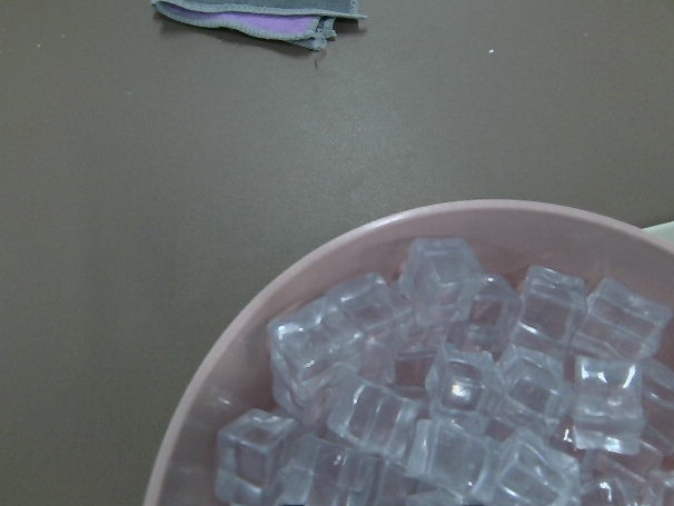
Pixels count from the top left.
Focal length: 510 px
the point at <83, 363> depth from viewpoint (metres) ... 0.253
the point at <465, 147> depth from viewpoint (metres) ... 0.294
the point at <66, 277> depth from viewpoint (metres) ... 0.271
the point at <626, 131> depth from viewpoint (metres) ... 0.295
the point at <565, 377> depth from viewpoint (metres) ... 0.177
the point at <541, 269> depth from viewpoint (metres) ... 0.183
